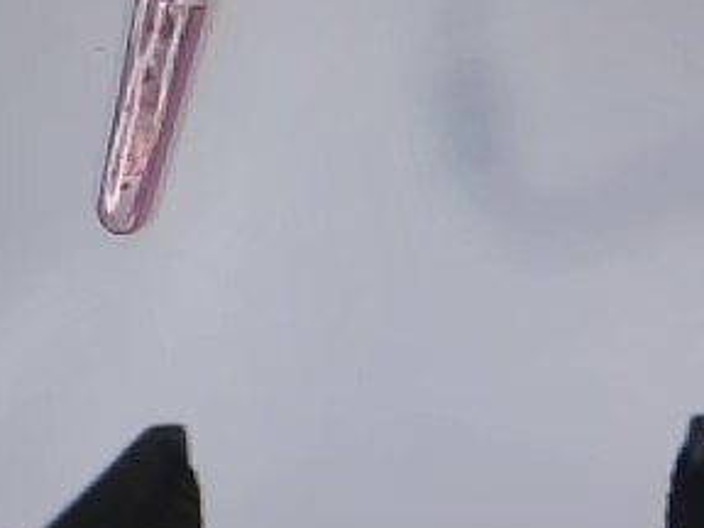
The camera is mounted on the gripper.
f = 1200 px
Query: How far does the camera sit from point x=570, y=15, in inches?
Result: Roughly 11.6 inches
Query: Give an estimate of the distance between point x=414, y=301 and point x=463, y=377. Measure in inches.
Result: Roughly 1.0 inches
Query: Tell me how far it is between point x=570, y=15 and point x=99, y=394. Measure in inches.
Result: Roughly 6.9 inches
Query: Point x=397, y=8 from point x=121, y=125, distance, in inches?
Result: Roughly 3.3 inches
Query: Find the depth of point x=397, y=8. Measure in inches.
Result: Roughly 12.1 inches
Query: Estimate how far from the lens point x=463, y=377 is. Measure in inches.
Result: Roughly 12.7 inches
